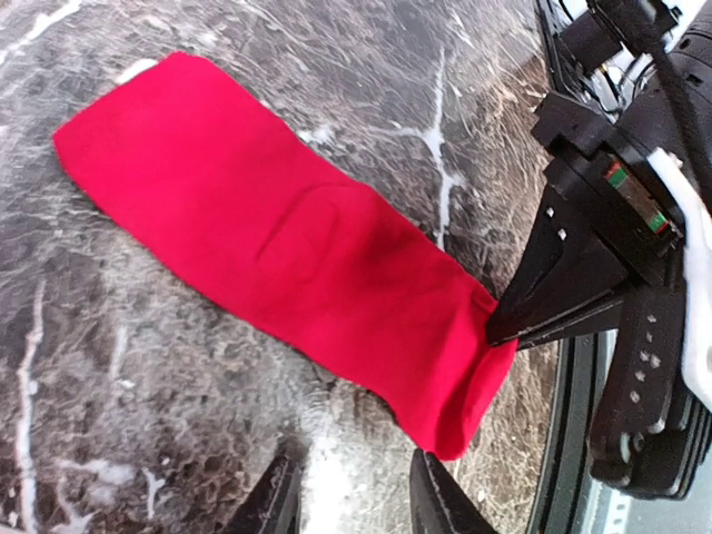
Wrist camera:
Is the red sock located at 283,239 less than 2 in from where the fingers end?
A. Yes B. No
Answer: B
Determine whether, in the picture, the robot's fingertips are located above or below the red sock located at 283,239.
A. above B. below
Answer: B
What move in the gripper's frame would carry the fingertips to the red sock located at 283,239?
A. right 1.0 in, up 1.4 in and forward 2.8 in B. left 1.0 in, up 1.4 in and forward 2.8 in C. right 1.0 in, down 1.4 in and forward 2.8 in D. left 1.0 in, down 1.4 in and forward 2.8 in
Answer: B
